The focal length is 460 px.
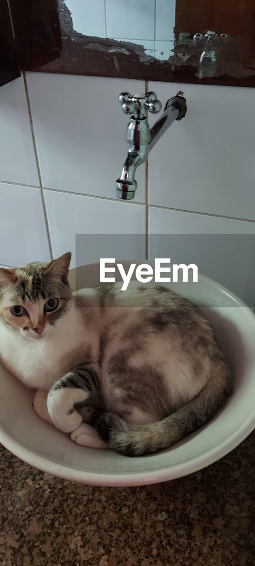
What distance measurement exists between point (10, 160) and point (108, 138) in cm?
26

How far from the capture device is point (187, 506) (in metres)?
0.68

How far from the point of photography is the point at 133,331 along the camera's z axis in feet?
2.58

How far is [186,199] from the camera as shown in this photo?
0.92 m

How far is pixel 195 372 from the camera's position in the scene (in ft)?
2.42

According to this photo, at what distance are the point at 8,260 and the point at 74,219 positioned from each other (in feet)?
0.86

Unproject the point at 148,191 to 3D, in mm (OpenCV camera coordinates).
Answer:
(43, -188, 934)

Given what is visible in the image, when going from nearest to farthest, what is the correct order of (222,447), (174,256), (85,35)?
(222,447) → (85,35) → (174,256)

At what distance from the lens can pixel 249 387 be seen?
667mm

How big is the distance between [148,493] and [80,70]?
28.8 inches

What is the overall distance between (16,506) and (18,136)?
712 mm

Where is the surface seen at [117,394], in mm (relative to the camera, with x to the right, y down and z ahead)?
(-16, 176, 726)

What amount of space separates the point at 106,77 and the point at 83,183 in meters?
0.23

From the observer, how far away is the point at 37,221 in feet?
3.58

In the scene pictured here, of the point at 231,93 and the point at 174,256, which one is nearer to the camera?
the point at 231,93

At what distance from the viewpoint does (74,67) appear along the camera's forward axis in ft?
2.74

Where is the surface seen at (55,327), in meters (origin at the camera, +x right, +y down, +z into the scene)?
(-0.12, 0.07, 0.78)

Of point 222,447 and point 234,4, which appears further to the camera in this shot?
point 234,4

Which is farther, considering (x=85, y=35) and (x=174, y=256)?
(x=174, y=256)

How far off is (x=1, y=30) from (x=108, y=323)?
1.86 feet

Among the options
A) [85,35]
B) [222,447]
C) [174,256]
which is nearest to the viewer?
[222,447]

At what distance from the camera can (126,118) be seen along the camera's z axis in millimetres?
857

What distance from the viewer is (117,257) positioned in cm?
107
